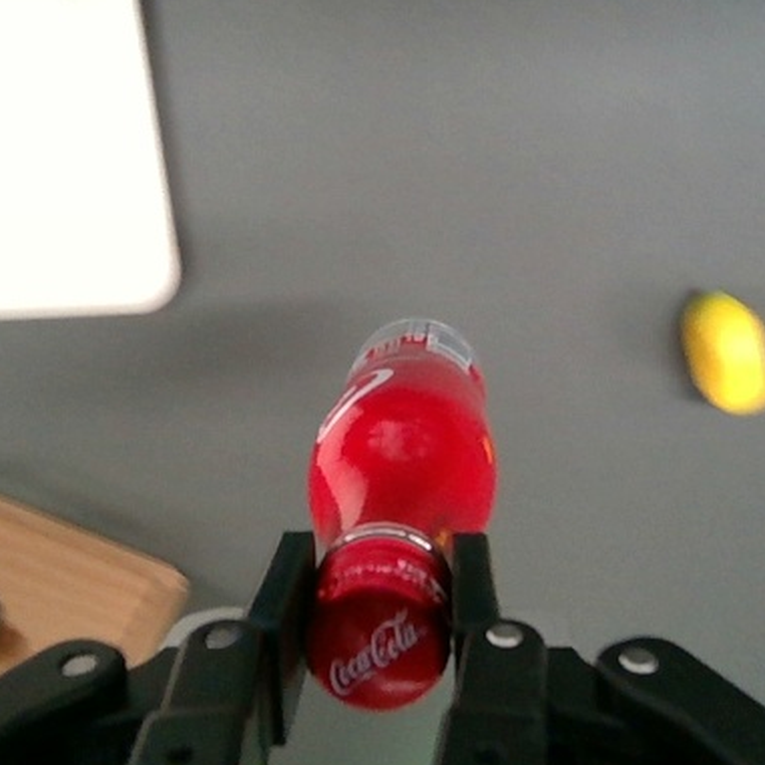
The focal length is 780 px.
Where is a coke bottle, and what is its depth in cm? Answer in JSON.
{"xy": [404, 462], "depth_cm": 17.8}
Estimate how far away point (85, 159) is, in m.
0.510
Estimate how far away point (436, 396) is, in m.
0.200
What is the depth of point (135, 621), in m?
0.555
